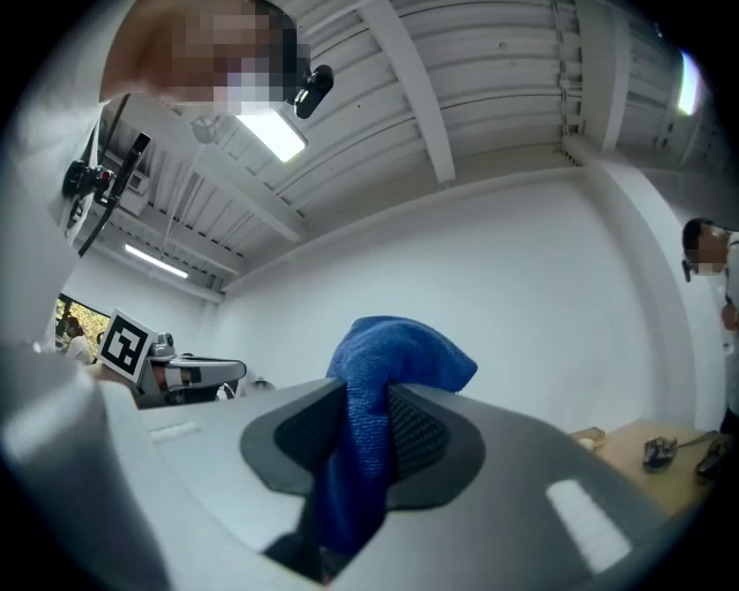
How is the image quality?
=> It is a fairly clear, well-lit fisheye view with dark corners and pixelated faces.
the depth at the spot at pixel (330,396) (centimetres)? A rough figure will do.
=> 8 cm.
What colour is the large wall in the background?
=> White
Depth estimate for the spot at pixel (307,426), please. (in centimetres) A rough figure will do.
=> 6 cm.
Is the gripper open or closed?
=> Closed on something
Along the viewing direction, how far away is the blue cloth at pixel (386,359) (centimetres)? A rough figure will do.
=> 10 cm.
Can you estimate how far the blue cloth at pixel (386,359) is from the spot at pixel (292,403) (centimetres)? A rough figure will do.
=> 6 cm.
